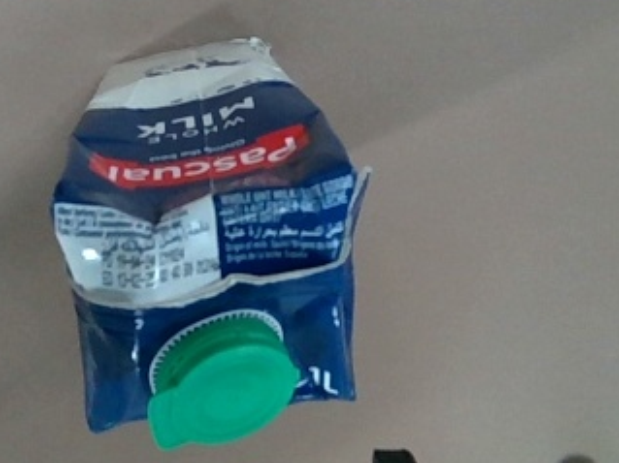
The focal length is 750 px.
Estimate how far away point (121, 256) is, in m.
0.154
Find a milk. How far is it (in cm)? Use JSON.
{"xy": [208, 246], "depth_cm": 15.7}
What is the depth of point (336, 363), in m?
0.181
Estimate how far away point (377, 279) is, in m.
0.392
